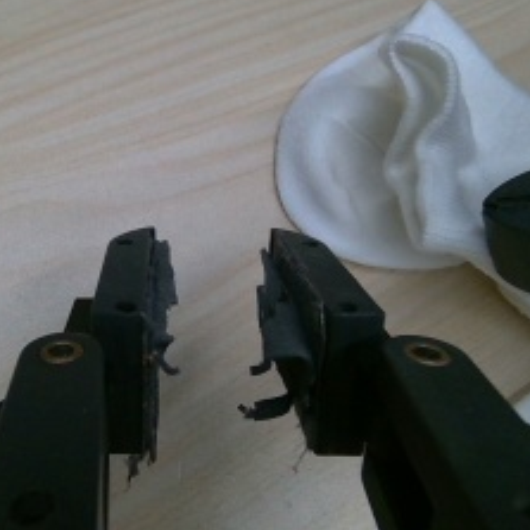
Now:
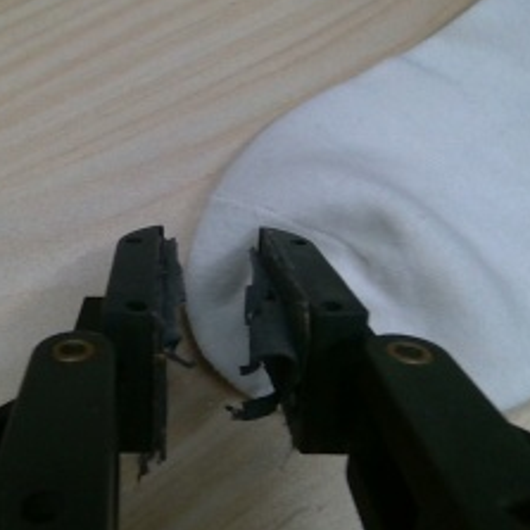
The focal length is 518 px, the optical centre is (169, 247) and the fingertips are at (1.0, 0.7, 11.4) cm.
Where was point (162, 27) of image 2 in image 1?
[205, 57]
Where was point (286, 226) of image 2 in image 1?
[298, 227]
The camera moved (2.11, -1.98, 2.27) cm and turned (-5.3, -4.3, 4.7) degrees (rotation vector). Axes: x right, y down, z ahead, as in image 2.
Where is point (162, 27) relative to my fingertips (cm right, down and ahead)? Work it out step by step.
Match in image 1: (205, 57)
Lens distortion: small
Without the rotation = (205, 57) rotated by (5.3, 4.3, -4.7) degrees = (228, -5)
Disparity in x = 228 - 162 = 66 px
Pixels from centre = 228 - 169 = 59 px
Depth = (focal length × move right - pixels from centre × move ahead) / disparity = (518 × 2.11 - 59 × 2.27) / 66 = (1092.98 - 133.93) / 66 = 959.05 / 66 = 14.5 cm
Right of the camera = (x - centre x) × depth / focal length = (162 - 169) × 14.5 / 518 = -0.2 cm
Down from the camera = (y - centre y) × depth / focal length = (27 - 247) × 14.5 / 518 = -6.2 cm
Offset = (right, down, depth) - fingertips = (-0.2, -6.2, 14.5) - (1.0, 0.7, 11.4) = (-1.2, -6.9, 3.1) cm
Is that point where the fingertips would close? no
